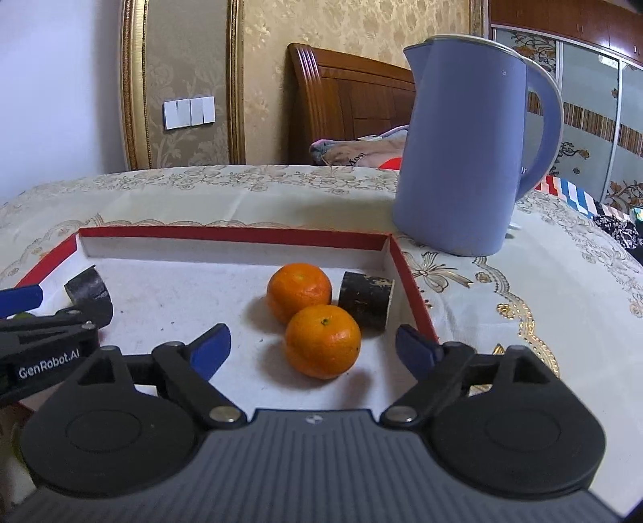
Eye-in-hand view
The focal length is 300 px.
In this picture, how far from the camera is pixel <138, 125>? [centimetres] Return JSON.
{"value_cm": 70.1}
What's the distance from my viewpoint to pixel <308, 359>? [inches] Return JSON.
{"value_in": 5.8}
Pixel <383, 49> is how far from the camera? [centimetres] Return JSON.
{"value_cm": 129.3}
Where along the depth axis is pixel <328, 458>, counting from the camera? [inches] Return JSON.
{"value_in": 1.8}
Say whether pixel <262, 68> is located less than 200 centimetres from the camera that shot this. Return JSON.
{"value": true}
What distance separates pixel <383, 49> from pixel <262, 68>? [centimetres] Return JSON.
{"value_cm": 78.1}
